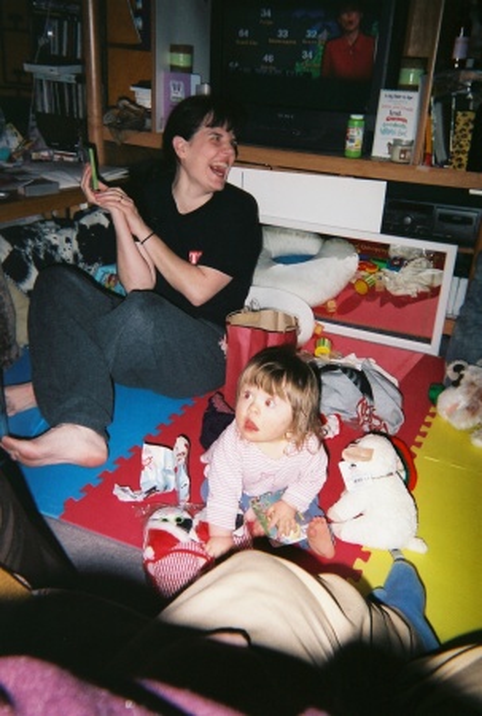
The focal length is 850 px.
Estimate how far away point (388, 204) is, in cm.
315.0
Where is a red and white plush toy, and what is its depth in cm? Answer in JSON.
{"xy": [376, 498], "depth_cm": 213.1}
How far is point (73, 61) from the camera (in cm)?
357.4
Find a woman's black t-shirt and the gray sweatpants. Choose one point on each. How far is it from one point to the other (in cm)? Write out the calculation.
Woman's black t-shirt: pixel (207, 242), depth: about 265.3 cm
Gray sweatpants: pixel (112, 347), depth: about 242.1 cm
Offset in the image plane: about 42.1 cm
Depth offset = 265.3 - 242.1 = 23.2 cm
Distance = sqrt(offset in the image plane^2 + depth offset^2) = sqrt(42.1^2 + 23.2^2) = 48.1 cm
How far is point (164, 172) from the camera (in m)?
2.819
